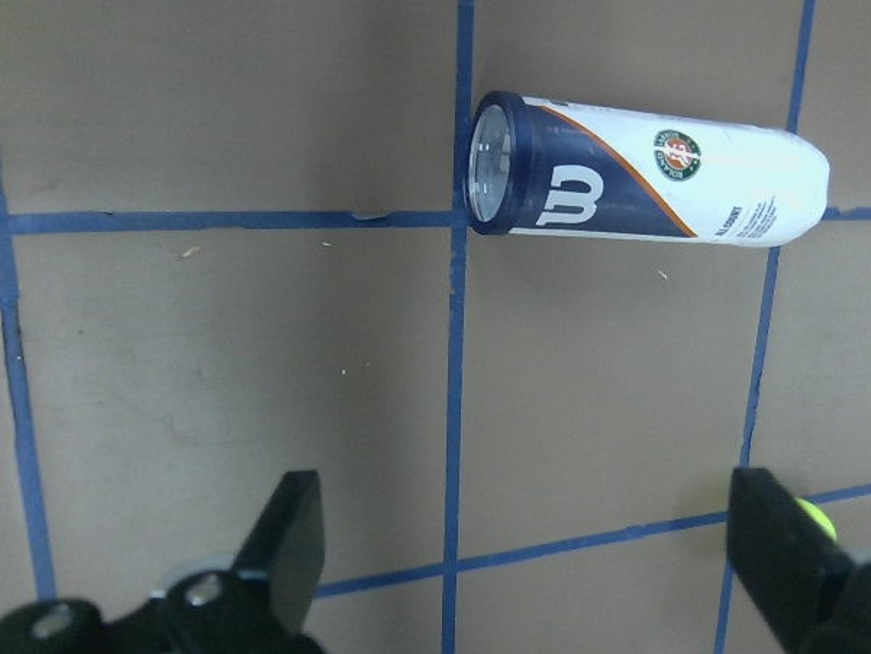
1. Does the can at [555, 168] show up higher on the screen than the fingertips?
Yes.
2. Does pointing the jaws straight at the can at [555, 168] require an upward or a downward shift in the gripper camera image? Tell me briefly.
Nudge it up.
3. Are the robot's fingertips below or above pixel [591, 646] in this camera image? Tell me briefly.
In the camera image, the robot's fingertips are above pixel [591, 646].
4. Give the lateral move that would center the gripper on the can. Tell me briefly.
About 1.0 inches to the right.
